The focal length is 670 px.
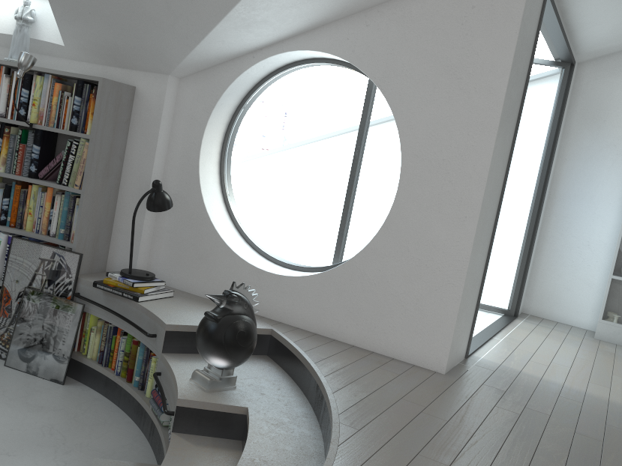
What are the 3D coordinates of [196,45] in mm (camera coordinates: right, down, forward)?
(-722, -1182, 4146)

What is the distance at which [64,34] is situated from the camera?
459 centimetres

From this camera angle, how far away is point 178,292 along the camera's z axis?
464 cm

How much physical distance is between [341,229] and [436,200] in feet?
59.4

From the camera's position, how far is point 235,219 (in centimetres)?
481

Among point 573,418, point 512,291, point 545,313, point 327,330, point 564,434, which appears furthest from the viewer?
point 512,291

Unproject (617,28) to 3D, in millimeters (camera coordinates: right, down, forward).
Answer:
(2496, -1671, 5467)

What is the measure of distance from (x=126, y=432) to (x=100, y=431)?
146mm

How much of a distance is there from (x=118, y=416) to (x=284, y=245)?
20716 millimetres

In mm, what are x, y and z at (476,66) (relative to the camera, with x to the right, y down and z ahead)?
(939, -951, 3803)

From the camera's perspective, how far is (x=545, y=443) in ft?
10.2

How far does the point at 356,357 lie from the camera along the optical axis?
12.8 feet

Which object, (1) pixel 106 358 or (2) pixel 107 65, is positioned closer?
(1) pixel 106 358

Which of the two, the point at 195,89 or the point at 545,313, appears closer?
the point at 195,89

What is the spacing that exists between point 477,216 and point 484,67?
33.1 inches

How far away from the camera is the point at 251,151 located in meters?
35.4

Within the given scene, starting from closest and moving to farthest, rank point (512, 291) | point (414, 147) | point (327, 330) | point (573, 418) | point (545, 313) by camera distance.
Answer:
point (573, 418) → point (414, 147) → point (327, 330) → point (545, 313) → point (512, 291)

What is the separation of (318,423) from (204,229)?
1.84 meters

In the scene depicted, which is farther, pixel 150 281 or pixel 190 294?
pixel 190 294

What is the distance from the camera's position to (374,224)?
41.3 metres

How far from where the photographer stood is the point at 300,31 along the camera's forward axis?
4225 mm

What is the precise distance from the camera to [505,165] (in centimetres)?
419

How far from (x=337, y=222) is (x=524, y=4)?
2092cm
